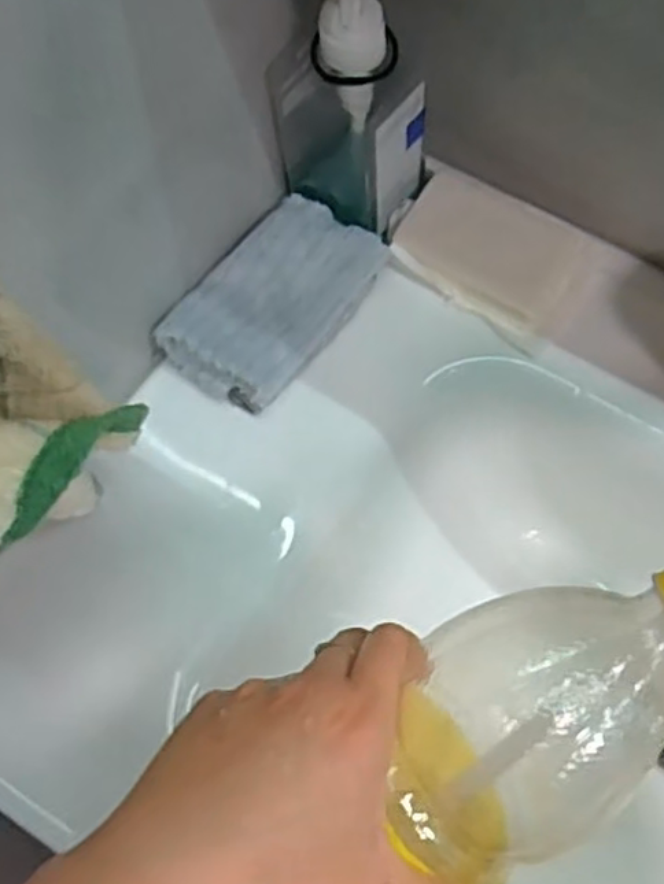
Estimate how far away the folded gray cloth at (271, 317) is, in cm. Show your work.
Edge pixels: (357, 226), (201, 391)
Real size ≈ 14.3 cm
Size in the image = sqrt((357 - 201)^2 + (391 - 226)^2) = 227 px
Focal length ≈ 890 px
Depth = focal length * real size / size in the image = 890 * 14.3 / 227 = 56.1 cm
